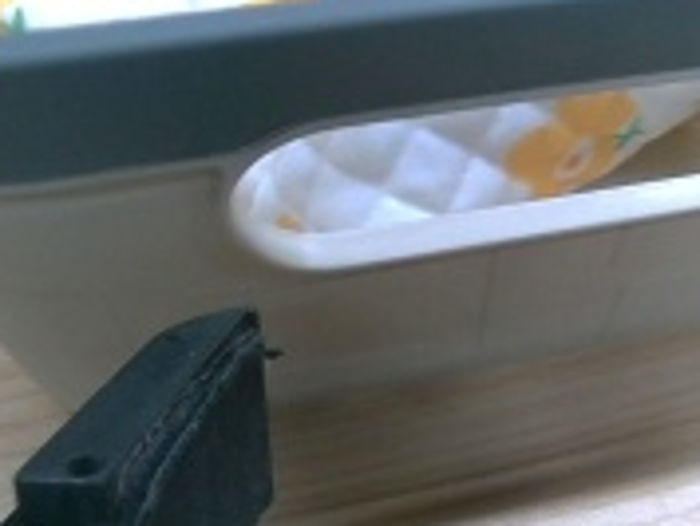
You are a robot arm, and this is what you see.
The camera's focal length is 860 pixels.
Q1. Please report the distance between the lens and pixel [219, 156]. A rough figure will do. Tell me briefly.
A1. About 10 centimeters.

Q2. Find the depth of pixel [579, 100]. A rough figure will do. Answer in a sentence.
A2. Its depth is about 14 centimeters.

Q3. distance camera pixel [9, 306]
A rough figure will do. Answer in a sentence.
A3. I'd say 13 centimeters.

Q4. Is pixel [49, 235] more distant from the camera than 26 centimeters?
A4. No

Q5. Which one is more distant from the lens: pixel [448, 191] or pixel [219, 53]? Answer in a sentence.
A5. I think pixel [448, 191].

